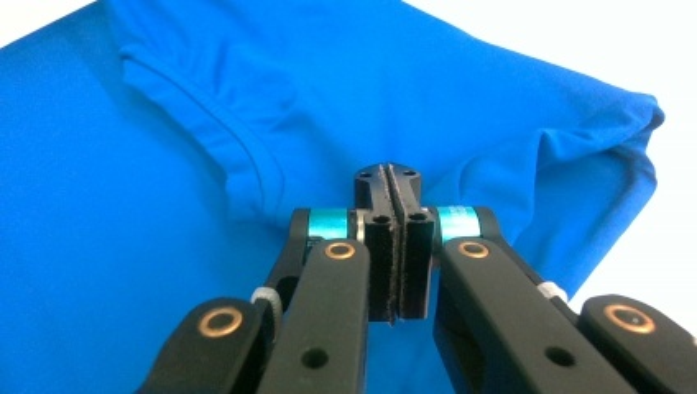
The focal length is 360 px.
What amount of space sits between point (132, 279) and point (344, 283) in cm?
11.5

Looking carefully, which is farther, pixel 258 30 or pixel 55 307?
pixel 258 30

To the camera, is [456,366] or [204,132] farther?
[204,132]

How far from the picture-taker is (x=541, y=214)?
146 mm

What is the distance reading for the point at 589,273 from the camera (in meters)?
0.129

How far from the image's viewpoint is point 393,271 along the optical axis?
0.295ft

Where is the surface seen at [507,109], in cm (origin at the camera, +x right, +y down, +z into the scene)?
(7.6, -4.2, 17.1)

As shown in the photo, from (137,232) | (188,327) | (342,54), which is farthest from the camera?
(342,54)

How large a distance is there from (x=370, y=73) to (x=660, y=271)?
0.148 m

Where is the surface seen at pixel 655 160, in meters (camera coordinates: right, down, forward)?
(0.142, -0.017, 0.164)

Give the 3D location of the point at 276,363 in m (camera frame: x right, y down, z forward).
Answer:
(-0.009, 0.022, 0.047)

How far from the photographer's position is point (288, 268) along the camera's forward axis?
0.077 meters

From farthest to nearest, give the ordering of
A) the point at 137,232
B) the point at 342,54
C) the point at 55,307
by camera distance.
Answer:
the point at 342,54 → the point at 137,232 → the point at 55,307

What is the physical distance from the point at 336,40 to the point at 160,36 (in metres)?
0.095

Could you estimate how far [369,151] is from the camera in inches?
6.33

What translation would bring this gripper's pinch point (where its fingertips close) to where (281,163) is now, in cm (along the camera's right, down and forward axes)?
(-3.8, -2.1, 4.6)

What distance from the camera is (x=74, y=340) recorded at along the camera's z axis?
123mm

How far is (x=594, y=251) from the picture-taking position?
13.2 cm

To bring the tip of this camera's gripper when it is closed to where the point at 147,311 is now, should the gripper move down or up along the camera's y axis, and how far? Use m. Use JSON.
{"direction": "down", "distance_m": 0.036}

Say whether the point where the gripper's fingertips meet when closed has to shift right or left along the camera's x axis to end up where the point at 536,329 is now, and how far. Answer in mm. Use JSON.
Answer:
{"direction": "right", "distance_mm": 19}

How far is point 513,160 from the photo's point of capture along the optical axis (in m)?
0.143

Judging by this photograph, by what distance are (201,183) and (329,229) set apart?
0.332ft

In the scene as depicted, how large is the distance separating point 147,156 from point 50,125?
0.058 meters

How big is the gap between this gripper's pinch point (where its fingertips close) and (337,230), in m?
0.025

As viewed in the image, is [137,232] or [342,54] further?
[342,54]

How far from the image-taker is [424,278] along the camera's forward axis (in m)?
0.089

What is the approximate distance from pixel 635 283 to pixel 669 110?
0.100 meters
